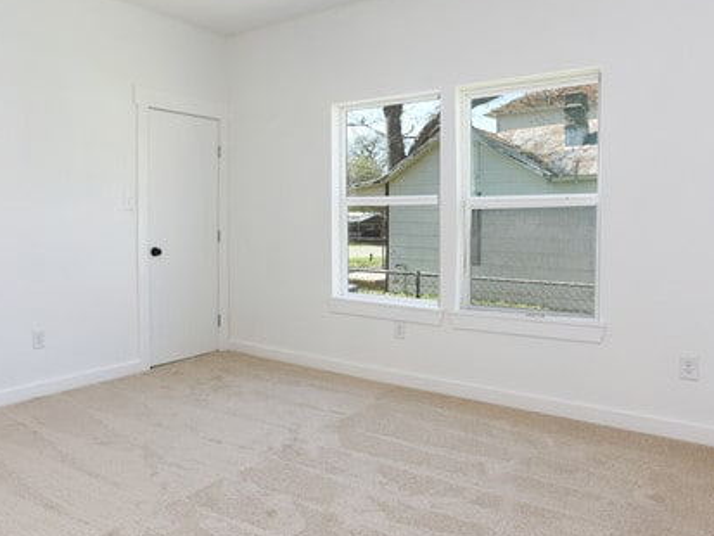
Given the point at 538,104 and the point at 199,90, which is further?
the point at 199,90

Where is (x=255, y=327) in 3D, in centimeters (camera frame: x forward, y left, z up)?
(485, 88, -51)

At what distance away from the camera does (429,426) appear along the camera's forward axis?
333cm

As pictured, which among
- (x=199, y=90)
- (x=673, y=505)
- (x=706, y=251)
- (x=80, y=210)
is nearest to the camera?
(x=673, y=505)

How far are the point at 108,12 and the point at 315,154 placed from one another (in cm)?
183

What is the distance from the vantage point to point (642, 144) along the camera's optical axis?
326 cm

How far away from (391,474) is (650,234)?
75.3 inches

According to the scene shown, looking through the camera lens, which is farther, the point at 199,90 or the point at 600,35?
the point at 199,90

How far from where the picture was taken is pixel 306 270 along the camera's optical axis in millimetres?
4508

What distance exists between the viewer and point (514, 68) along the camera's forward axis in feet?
11.7

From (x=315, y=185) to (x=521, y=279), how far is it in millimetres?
1663

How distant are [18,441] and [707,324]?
364 cm

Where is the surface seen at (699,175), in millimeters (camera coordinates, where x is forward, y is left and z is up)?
(3145, -1756, 489)

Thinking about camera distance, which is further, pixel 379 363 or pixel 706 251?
pixel 379 363

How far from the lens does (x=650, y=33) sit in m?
3.19

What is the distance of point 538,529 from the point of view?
2306mm

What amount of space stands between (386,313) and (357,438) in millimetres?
1206

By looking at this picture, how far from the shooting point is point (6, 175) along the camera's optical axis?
333 cm

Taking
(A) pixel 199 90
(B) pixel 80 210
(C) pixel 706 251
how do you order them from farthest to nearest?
(A) pixel 199 90 → (B) pixel 80 210 → (C) pixel 706 251

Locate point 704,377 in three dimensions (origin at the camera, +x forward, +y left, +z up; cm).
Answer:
(321, -178, -56)

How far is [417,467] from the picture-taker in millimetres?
2795

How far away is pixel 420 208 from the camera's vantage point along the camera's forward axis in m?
4.06

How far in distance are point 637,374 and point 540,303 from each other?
2.10 feet
